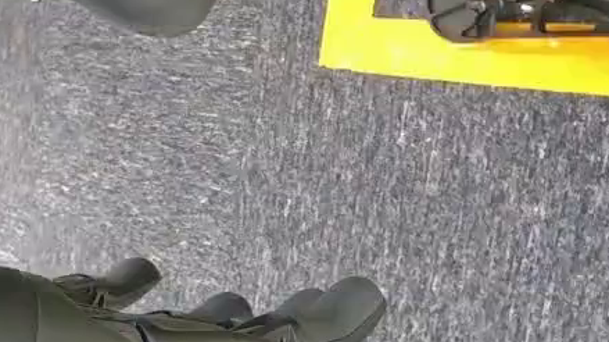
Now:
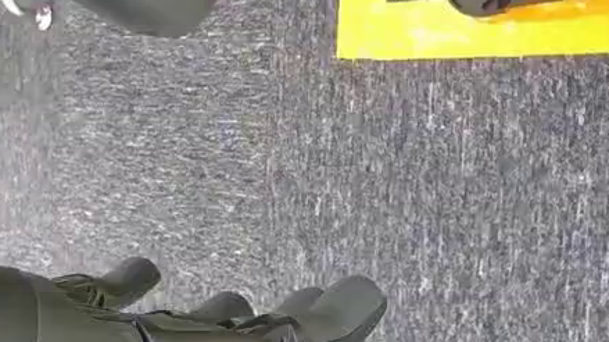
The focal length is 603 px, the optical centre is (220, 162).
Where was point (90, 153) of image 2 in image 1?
[72, 130]
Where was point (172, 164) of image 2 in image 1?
[151, 150]
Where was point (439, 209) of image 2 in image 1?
[401, 223]
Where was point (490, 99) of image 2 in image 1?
[459, 123]
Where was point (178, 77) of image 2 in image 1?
[163, 64]
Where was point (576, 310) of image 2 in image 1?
[517, 333]
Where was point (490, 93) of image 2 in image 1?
[460, 118]
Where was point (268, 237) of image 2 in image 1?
[237, 231]
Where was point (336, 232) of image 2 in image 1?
[302, 234]
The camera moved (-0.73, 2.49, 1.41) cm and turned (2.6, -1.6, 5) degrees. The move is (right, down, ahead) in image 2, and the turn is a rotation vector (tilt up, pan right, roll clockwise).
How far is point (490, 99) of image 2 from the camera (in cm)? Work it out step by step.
In image 1: (459, 123)
Lens distortion: small
Corrected for the turn = (459, 123) rotated by (-2.6, 1.6, -5) degrees = (475, 129)
Disparity in y = 129 - 99 = 30 px
Pixels from centre = 129 - 162 = -33 px
Depth = (focal length * move down - pixels from centre * move ahead) / disparity = (603 * 2.49 - (-33) * 1.41) / 30 = (1501.47 - (-46.53)) / 30 = 1548 / 30 = 51.6 cm
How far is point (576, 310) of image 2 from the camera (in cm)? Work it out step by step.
In image 1: (517, 333)
Lens distortion: small
Corrected for the turn = (517, 333) rotated by (-2.6, 1.6, -5) degrees = (558, 337)
Disparity in y = 337 - 310 = 27 px
Pixels from centre = 337 - 162 = 175 px
Depth = (focal length * move down - pixels from centre * move ahead) / disparity = (603 * 2.49 - 175 * 1.41) / 27 = (1501.47 - 246.75) / 27 = 1254.72 / 27 = 46.5 cm
